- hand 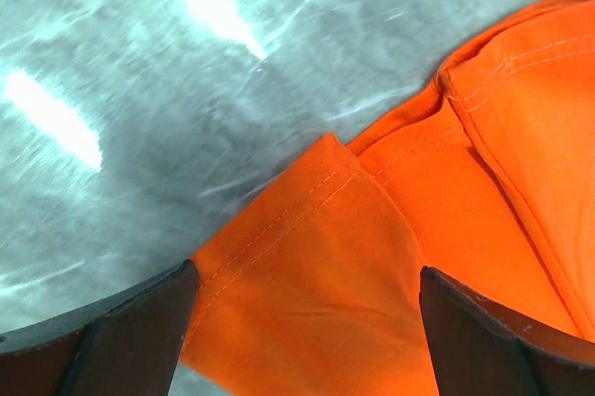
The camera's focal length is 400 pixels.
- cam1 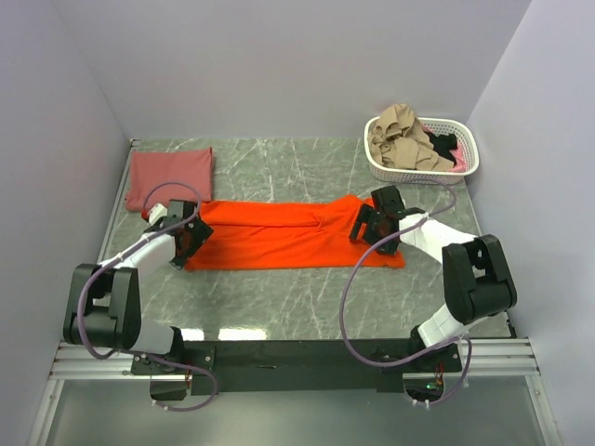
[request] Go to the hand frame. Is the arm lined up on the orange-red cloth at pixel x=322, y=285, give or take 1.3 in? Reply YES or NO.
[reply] YES
